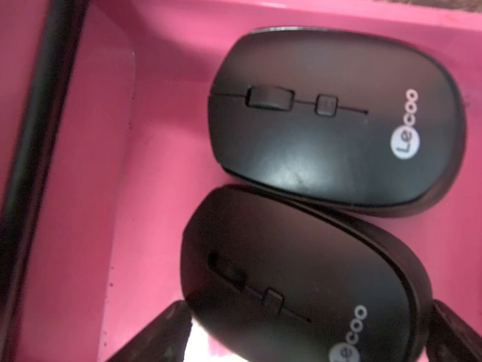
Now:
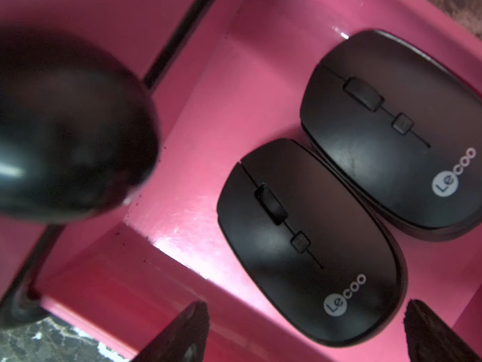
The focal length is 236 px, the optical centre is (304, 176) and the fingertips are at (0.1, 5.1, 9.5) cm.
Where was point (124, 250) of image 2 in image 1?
out of view
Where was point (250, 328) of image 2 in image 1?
out of view
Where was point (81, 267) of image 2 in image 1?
out of view
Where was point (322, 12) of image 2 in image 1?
[214, 55]
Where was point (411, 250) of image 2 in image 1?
[410, 234]
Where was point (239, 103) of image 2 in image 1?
[170, 183]
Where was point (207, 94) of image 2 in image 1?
[134, 191]
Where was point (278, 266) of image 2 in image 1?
[265, 338]
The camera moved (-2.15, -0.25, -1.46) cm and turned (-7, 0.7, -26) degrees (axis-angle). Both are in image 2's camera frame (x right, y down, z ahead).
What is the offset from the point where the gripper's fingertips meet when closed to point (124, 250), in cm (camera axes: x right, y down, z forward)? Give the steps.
Match in image 1: out of view, so can't triangulate
Depth by eye ~ 12.2 cm
Right of the camera ~ -9.3 cm
Down from the camera ~ 3.6 cm
Offset = (right, down, depth) - fingertips = (-9.3, 3.6, 12.2) - (0.1, 5.1, 9.5) = (-9.4, -1.5, 2.7) cm
Would closing now pinch that exact spot? no
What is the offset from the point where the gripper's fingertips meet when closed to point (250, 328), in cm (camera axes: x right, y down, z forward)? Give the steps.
Match in image 1: out of view, so can't triangulate
Depth by eye ~ 12.5 cm
Right of the camera ~ -2.8 cm
Down from the camera ~ 7.5 cm
Offset = (right, down, depth) - fingertips = (-2.8, 7.5, 12.5) - (0.1, 5.1, 9.5) = (-2.9, 2.4, 3.0) cm
Would closing now pinch that exact spot? no
